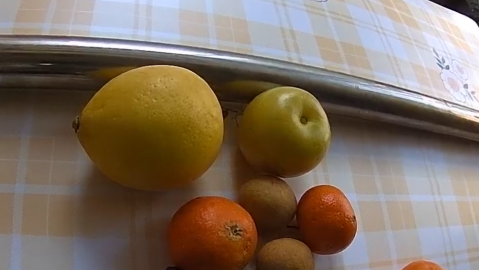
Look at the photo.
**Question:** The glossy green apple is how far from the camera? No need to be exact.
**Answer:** 18 cm

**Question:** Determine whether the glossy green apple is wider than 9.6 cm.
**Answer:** Nope

